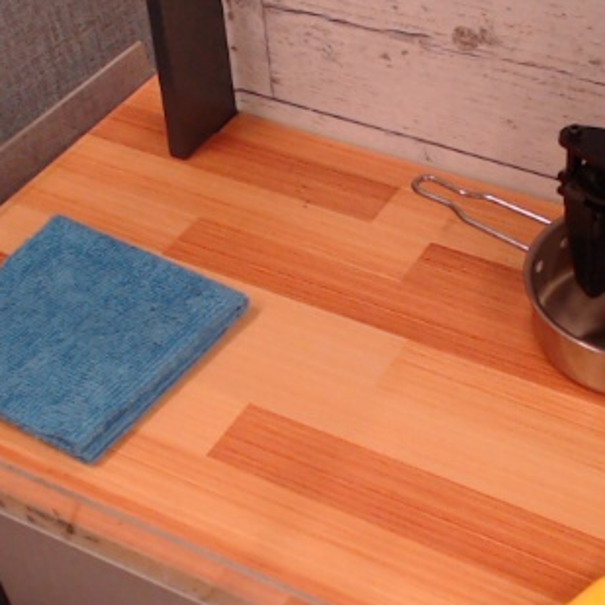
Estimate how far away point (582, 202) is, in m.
0.457
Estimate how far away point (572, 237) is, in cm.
47.4
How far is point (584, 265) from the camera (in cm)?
47.9
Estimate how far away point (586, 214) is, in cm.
45.9
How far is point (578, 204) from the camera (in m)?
0.459
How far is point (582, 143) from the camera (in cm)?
45.4
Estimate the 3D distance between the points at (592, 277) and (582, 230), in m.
0.024
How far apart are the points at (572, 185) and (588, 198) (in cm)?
0.8
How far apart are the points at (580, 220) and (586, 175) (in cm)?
1.7
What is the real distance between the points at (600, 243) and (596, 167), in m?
0.031
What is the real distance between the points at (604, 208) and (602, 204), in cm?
0.3
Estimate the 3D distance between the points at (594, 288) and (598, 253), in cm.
1.8
